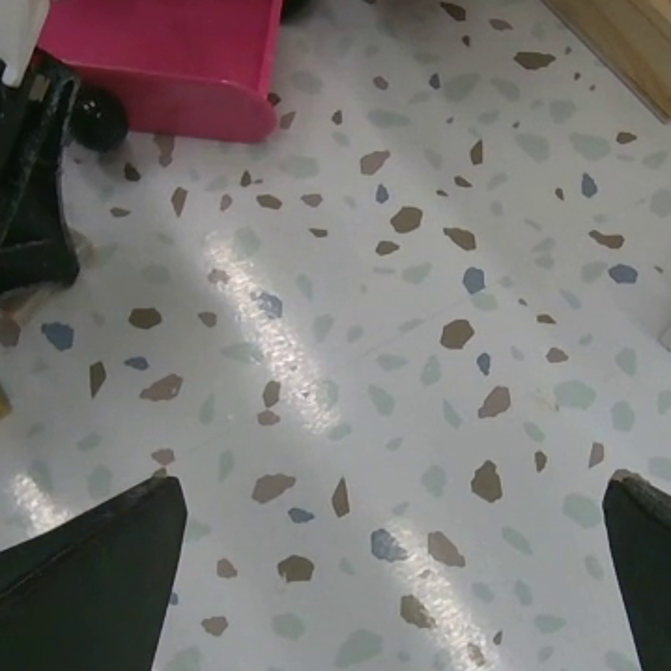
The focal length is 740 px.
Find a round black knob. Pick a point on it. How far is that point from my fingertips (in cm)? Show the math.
Where the fingertips would meet: at (391, 496), depth ≈ 14.9 cm
Round black knob: at (98, 114), depth ≈ 36.2 cm
Ahead = object depth − fingertip depth = 36.2 − 14.9 = 21.3 cm
Right of the fingertips ≈ -14.8 cm
Down from the fingertips ≈ -16.3 cm
Total distance = √(ahead² + right² + down²) = √(21.3² + (-14.8)² + (-16.3)²) = 30.6 cm
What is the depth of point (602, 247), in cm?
39.8
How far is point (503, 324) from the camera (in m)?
0.379
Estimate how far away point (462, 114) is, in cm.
42.1
